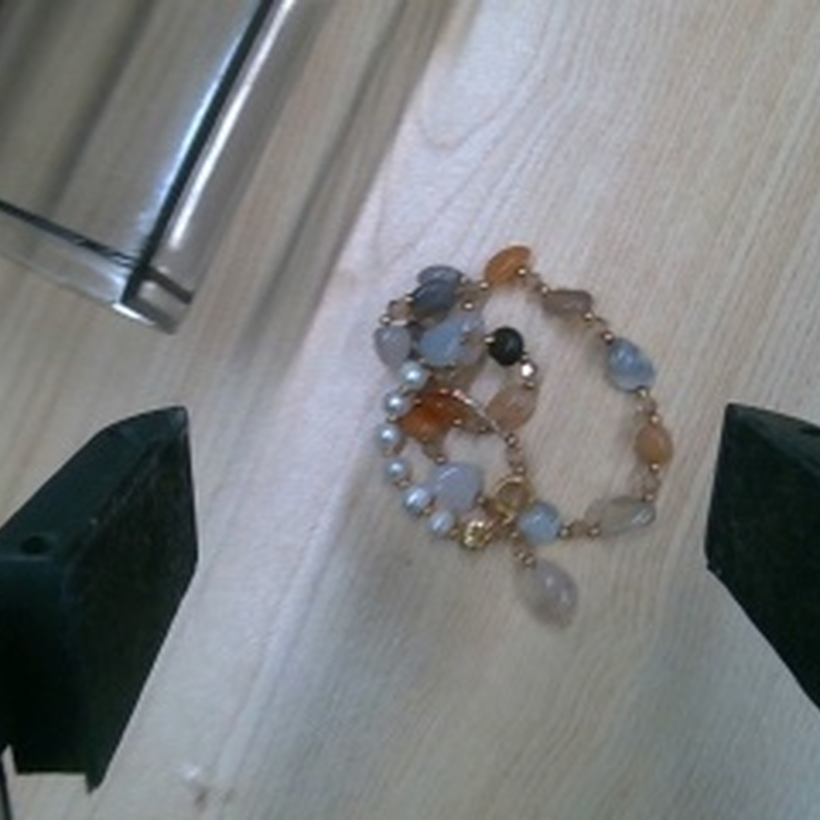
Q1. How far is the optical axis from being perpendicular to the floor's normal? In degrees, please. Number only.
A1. 82

